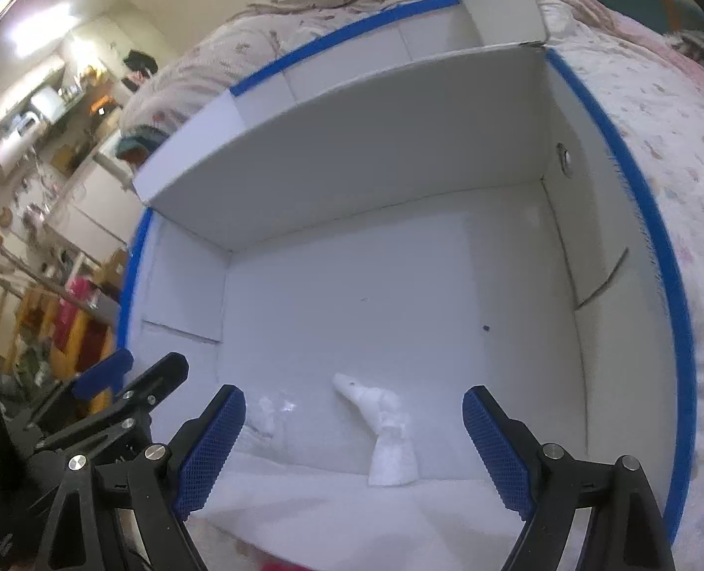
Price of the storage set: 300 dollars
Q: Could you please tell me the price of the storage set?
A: The storage set costs 300 dollars.
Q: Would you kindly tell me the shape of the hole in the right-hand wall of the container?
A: The hole is rounded, like a small circle or oval.
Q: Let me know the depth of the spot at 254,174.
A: approximately 21.5 centimeters
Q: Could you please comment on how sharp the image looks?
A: Slightly soft and grainy
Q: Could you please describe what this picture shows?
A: A gripper with blue-padded fingers is held over an open white box with blue edging that has a small white object and some clear plastic inside, with a cluttered room in the background.
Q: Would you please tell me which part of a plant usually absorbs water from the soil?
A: The roots
